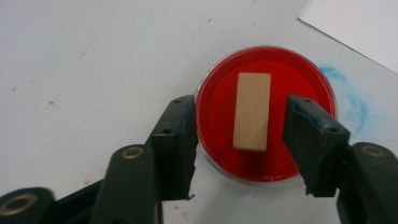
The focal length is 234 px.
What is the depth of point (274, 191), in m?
0.13
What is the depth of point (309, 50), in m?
0.15
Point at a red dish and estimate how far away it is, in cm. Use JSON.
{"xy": [215, 108], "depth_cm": 13.1}
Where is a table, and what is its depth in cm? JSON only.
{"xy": [81, 49], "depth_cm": 16.3}
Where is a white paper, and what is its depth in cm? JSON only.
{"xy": [393, 38], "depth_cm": 14.1}
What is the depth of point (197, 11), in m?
0.16
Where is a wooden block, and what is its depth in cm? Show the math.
Pixel: (252, 111)
Opposite edges: (249, 149), (254, 73)
Apparent size = sqrt((254 - 249)^2 + (149 - 73)^2) = 76 px
Physical size: about 3.5 cm
Distance = focal length * physical size / apparent size = 234 * 3.5 / 76 = 10.8 cm
